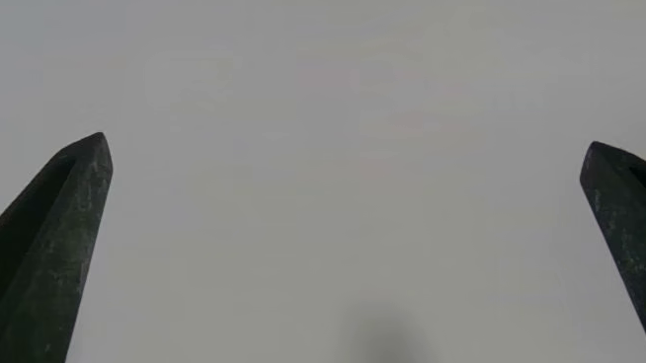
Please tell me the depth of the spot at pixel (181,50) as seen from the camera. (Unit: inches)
Depth: 12.4 inches.
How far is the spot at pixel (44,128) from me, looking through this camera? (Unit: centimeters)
Close to 28.1 centimeters.
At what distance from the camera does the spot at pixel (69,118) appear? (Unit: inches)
The depth is 11.2 inches.
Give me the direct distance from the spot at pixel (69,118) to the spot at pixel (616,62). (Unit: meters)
I'd say 0.241 meters.
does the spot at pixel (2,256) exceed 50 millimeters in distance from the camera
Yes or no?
yes
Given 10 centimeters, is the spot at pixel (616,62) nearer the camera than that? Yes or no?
no
